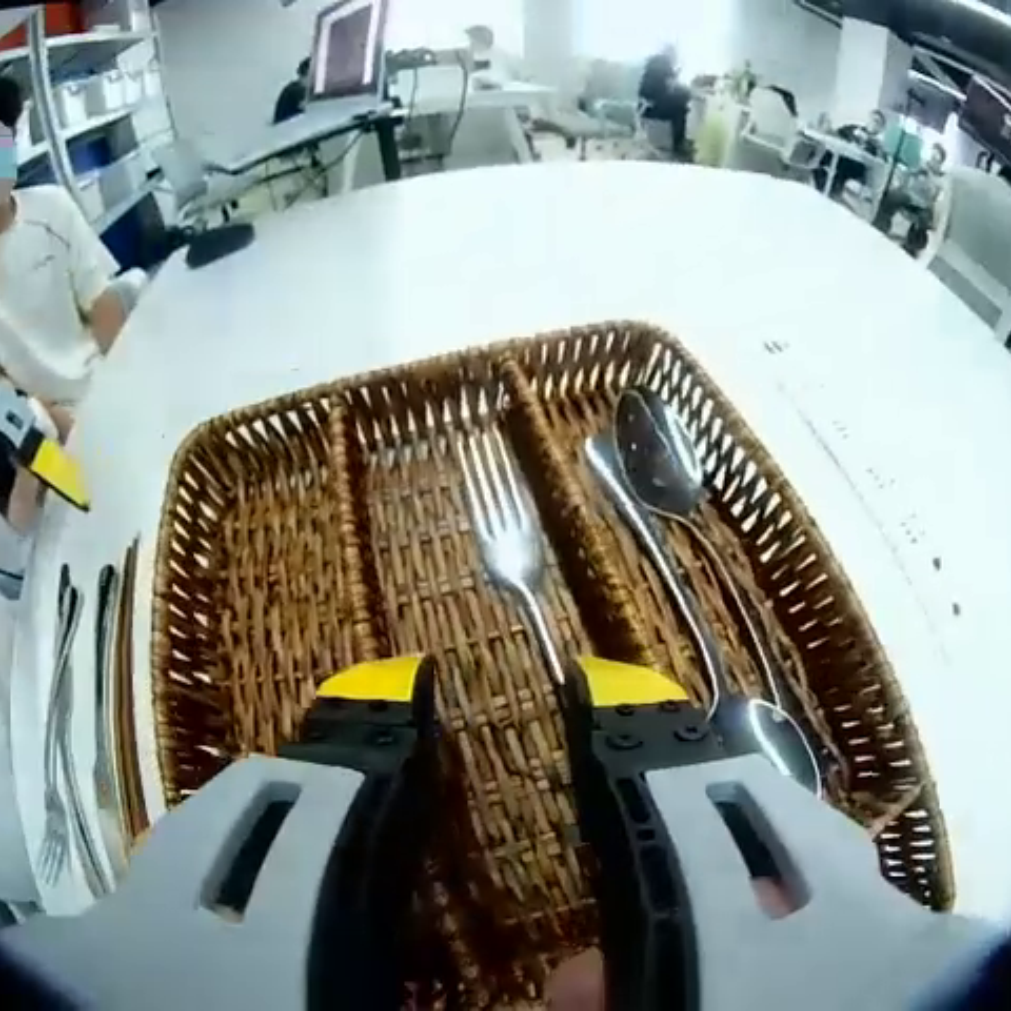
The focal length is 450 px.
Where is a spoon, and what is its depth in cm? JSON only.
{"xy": [658, 451], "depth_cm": 18.8}
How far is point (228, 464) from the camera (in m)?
0.196
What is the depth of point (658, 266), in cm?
34.2
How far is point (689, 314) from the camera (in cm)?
29.8
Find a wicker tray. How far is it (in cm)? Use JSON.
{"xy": [314, 538], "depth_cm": 19.5}
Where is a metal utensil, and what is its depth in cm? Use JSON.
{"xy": [506, 531], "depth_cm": 18.9}
